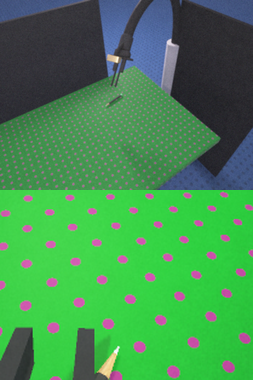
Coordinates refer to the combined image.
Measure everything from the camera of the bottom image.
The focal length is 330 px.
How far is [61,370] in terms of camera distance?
0.179 m

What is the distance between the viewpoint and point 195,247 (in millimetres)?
244

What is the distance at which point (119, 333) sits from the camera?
0.197 metres

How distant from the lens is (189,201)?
273mm

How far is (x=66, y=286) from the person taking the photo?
210mm
